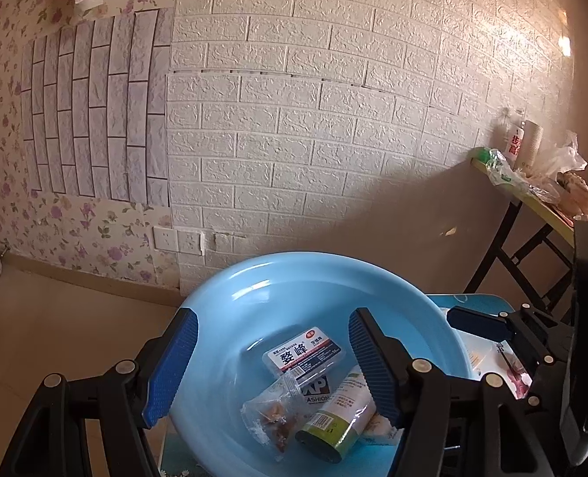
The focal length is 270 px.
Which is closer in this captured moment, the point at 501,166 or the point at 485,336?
the point at 485,336

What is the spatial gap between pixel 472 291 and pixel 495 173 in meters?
0.481

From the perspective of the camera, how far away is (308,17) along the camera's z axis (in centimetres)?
49.0

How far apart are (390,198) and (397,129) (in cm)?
20.3

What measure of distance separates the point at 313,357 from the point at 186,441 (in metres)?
0.165

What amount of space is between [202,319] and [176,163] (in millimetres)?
602

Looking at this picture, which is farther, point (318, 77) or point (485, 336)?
point (318, 77)

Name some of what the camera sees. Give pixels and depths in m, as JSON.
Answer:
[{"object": "snack packet", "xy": [270, 416], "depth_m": 0.192}, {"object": "box", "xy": [303, 354], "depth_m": 0.258}, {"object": "basin", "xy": [318, 268], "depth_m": 0.294}, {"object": "container", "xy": [338, 421], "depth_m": 0.180}]

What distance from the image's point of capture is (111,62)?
504mm

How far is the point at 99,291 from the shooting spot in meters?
0.948

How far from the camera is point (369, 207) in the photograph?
30.40 inches

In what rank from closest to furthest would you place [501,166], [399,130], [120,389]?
[120,389], [501,166], [399,130]

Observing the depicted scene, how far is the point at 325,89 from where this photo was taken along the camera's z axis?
596 mm

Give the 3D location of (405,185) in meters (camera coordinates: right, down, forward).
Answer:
(0.325, -0.153, 0.735)

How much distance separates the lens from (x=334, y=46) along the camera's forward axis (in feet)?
1.753

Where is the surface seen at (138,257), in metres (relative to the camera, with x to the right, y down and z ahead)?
(-0.556, 0.066, 0.856)

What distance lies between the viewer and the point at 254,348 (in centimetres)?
27.0

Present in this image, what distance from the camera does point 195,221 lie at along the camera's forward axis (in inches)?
30.94
